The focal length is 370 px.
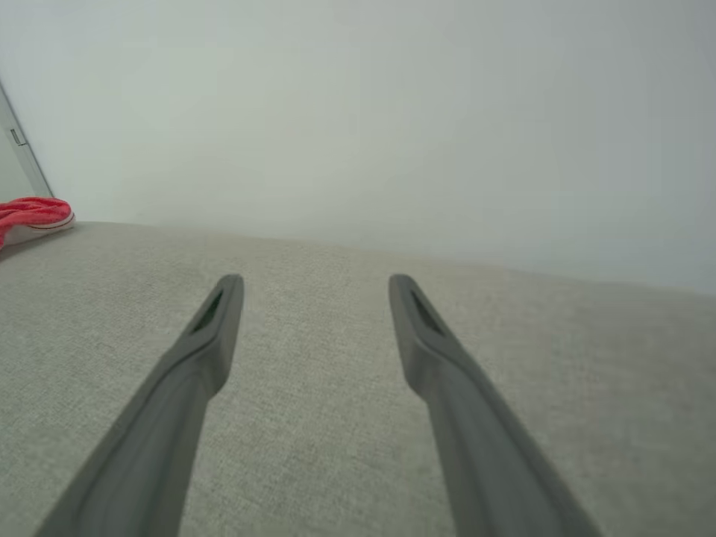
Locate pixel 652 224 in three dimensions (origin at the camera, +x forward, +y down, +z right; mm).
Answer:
(418, -47, 312)

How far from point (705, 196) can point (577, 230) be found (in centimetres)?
11.5

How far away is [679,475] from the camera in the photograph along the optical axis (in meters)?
0.154

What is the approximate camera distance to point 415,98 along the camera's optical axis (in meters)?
0.425

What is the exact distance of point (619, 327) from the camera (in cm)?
23.9

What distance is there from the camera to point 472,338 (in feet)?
0.748

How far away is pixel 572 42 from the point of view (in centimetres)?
36.1

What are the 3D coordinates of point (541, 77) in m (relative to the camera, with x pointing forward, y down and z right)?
(0.382, -0.192, 0.183)

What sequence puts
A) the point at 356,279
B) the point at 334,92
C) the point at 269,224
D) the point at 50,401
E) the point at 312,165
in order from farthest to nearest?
the point at 269,224 → the point at 312,165 → the point at 334,92 → the point at 356,279 → the point at 50,401

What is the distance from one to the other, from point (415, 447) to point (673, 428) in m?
0.116

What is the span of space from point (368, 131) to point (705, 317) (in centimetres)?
35.8

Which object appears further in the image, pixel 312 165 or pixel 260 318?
pixel 312 165

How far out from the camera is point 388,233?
1.697 ft

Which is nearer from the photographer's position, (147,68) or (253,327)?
(253,327)

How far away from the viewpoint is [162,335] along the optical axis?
0.758 feet

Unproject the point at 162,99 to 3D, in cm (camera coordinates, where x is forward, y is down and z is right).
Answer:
(52.6, -26.4, -30.4)

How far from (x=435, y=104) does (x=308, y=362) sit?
341mm

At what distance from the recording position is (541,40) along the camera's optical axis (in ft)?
1.203

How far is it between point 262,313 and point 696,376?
0.249m

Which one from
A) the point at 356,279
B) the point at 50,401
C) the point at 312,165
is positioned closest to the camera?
the point at 50,401

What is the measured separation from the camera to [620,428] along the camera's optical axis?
0.174 m

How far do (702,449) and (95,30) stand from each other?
0.788m

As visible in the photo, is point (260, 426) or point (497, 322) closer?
point (260, 426)
